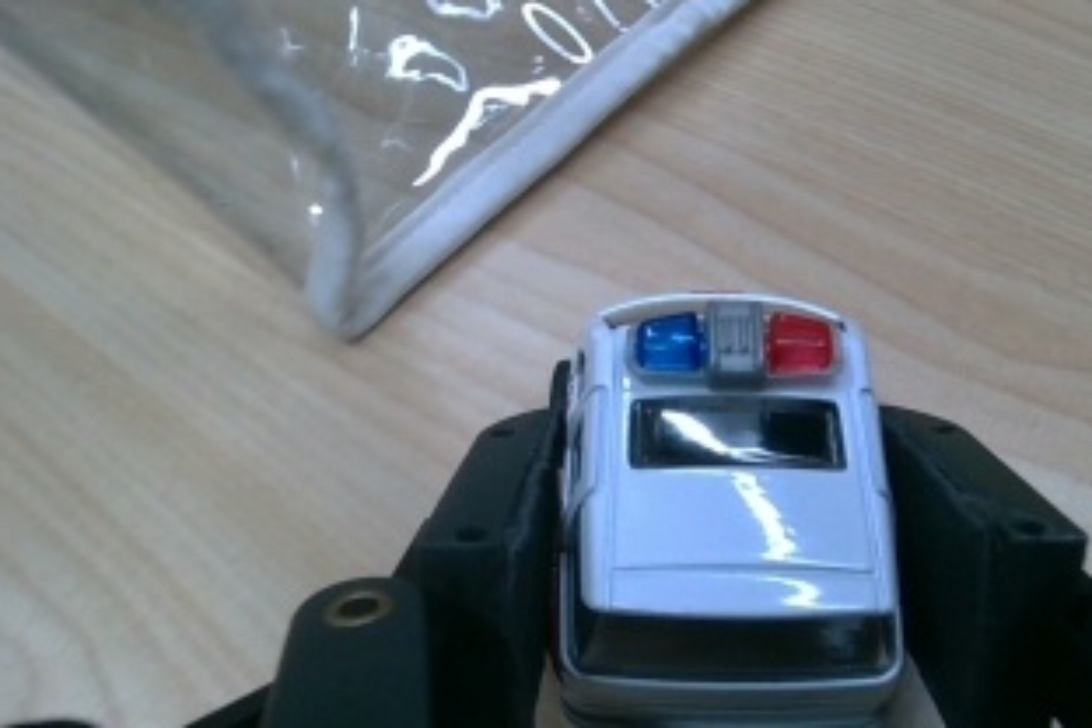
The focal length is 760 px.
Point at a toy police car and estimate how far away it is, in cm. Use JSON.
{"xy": [729, 614], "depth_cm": 7.0}
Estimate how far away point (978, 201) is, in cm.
14.7
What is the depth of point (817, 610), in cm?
7.0
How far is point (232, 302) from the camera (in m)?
0.134
